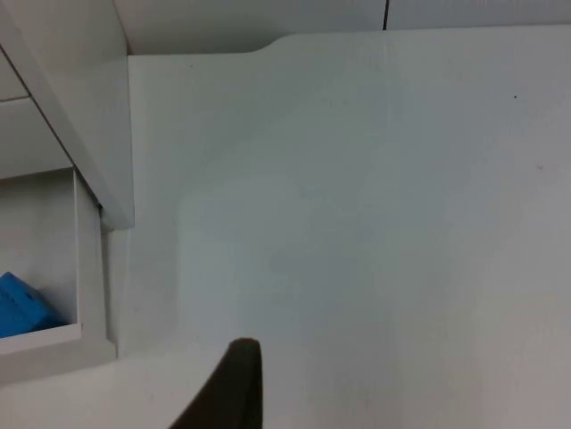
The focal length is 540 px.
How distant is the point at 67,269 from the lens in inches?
19.36

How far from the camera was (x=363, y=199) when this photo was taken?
515mm

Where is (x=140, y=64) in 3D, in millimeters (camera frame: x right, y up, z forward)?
(-165, 190, 628)

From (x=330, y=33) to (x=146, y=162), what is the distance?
0.870ft

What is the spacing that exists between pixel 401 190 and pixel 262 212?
0.133 m

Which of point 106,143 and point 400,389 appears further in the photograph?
point 106,143

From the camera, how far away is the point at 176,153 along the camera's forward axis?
55.7 cm

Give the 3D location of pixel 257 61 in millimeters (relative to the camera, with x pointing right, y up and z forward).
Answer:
(-31, 192, 621)

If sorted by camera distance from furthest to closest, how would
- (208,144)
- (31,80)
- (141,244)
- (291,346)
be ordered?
(208,144), (141,244), (291,346), (31,80)

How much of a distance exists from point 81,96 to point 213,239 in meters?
0.164

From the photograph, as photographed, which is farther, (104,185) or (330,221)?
(330,221)

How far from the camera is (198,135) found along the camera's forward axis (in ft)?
1.863

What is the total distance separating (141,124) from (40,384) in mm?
278

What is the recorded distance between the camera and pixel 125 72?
1.955 ft

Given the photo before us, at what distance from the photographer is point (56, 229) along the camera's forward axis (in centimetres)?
51.1

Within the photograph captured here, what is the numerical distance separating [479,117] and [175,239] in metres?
0.330

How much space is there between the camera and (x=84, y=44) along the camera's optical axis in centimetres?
44.9

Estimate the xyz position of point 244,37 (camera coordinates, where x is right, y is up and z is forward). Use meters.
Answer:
(-0.046, 0.226, 0.639)

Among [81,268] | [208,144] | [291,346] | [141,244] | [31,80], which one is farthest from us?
[208,144]

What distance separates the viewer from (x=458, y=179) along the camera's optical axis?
522mm

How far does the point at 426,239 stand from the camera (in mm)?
489

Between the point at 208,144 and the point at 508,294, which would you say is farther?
the point at 208,144

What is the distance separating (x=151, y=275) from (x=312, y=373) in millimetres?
167
